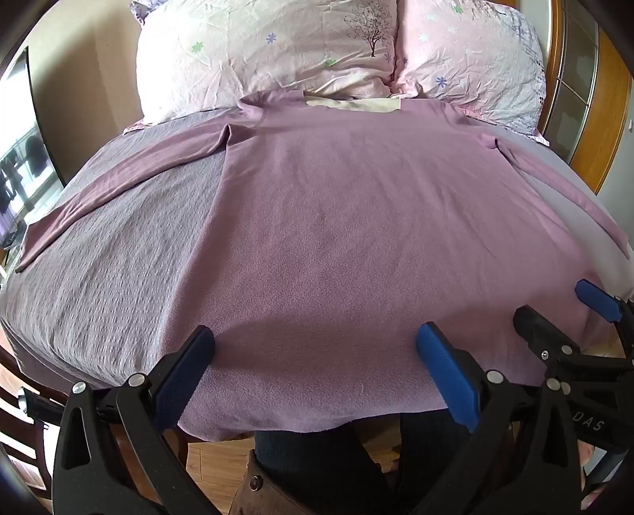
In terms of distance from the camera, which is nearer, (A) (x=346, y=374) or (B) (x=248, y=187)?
(A) (x=346, y=374)

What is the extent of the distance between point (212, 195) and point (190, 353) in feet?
0.490

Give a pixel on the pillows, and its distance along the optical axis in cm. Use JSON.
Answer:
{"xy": [270, 52], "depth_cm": 30.4}

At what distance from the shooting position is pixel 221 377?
0.099m

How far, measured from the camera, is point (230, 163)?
21.4 centimetres

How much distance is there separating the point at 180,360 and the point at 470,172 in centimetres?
30.2

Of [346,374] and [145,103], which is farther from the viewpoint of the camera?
[145,103]

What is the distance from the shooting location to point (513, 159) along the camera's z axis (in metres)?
0.258

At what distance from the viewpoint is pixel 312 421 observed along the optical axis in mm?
94

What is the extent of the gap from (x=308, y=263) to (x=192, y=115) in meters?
0.424

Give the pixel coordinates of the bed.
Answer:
(99, 254)

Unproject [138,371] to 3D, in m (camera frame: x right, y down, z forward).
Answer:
(-0.099, 0.063, 0.098)

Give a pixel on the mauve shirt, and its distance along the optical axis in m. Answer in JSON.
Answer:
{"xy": [349, 222], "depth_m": 0.165}

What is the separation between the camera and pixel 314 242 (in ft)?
0.504

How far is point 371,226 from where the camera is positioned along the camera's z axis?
16.3cm

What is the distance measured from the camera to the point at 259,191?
189 mm

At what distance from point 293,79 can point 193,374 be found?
453mm

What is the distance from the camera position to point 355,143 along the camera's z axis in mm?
249

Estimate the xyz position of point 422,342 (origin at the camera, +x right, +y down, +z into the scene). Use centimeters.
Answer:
(5.0, 3.9, 10.2)
